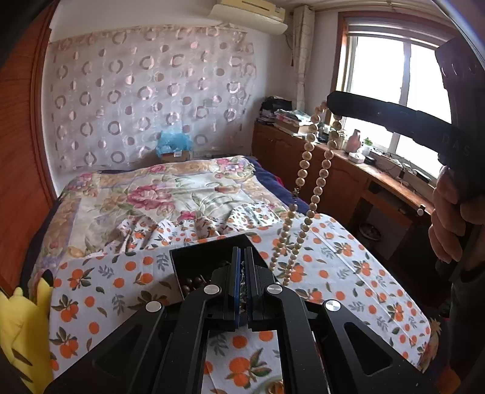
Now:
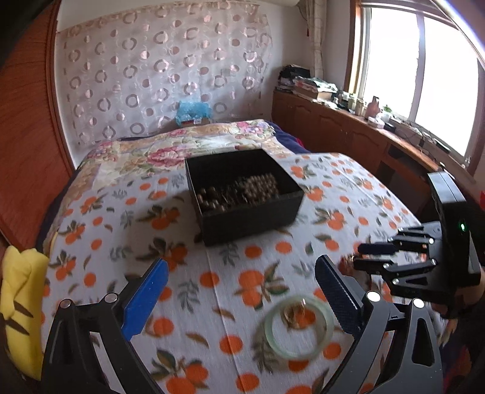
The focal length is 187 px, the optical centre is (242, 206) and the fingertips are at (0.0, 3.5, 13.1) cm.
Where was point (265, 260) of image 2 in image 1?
[251, 348]
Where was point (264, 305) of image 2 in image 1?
[251, 384]
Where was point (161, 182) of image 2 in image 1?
[146, 262]
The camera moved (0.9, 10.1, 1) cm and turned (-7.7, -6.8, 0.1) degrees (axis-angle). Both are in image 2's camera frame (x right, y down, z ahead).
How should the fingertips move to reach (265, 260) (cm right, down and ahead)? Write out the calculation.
Same point in image 1: (251, 348)
Lens distortion: too large to triangulate
Depth ≈ 21.0 cm
Right of the camera ≈ 2.8 cm
Down from the camera ≈ 6.3 cm
Offset = (right, down, depth) - fingertips = (2.8, 6.3, 21.0) - (0.0, 3.5, 13.1) = (2.8, 2.8, 7.9) cm
If I closed now, would that point be between the fingertips? no
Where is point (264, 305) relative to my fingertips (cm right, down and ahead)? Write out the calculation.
Same point in image 1: (251, 384)
Lens distortion: too large to triangulate
Depth ≈ 16.9 cm
Right of the camera ≈ 2.3 cm
Down from the camera ≈ 10.0 cm
Offset = (right, down, depth) - fingertips = (2.3, 10.0, 16.9) - (0.0, 3.5, 13.1) = (2.3, 6.5, 3.8) cm
If I closed now, would that point be between the fingertips? no
